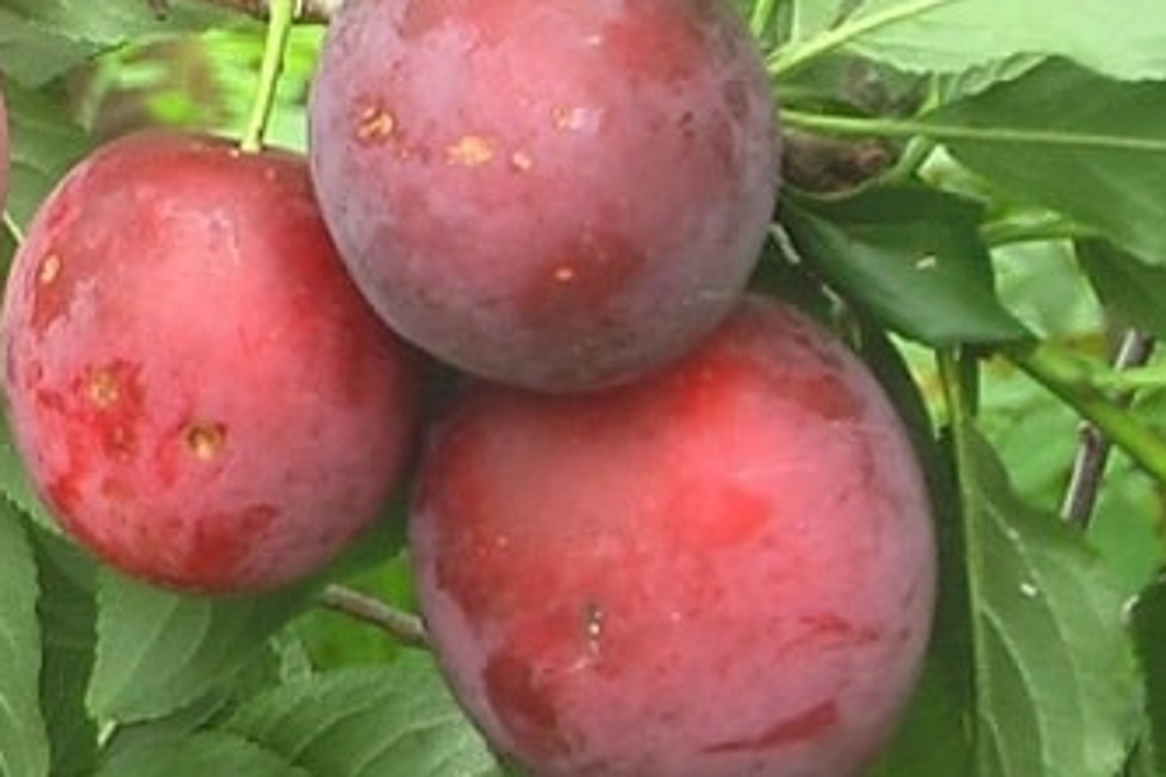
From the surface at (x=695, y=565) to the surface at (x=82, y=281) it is 60 mm.
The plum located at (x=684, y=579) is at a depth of 429 mm.
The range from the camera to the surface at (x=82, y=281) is 437 mm.
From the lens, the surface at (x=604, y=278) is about 417 mm away.
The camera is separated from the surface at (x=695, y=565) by 429 mm.
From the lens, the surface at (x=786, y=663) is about 429 mm away.
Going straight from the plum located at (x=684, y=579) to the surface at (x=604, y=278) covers 30 mm.
